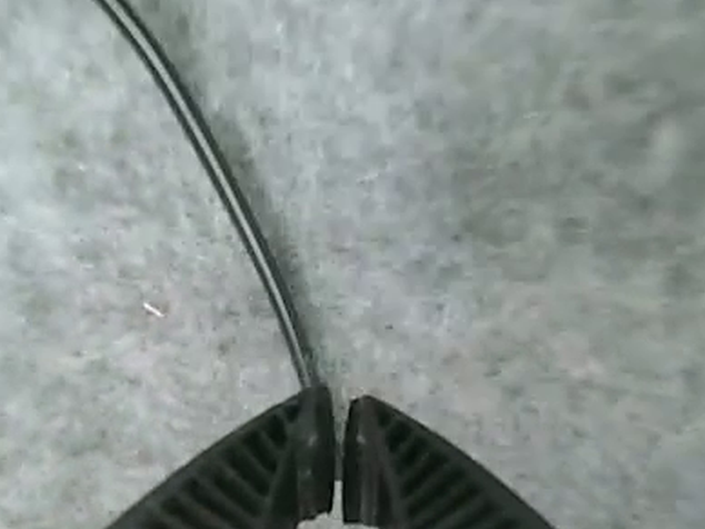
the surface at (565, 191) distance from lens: 6.0 in
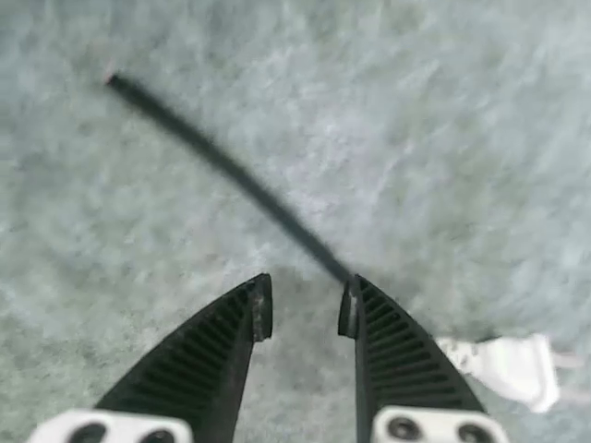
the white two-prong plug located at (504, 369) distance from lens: 6.0 in
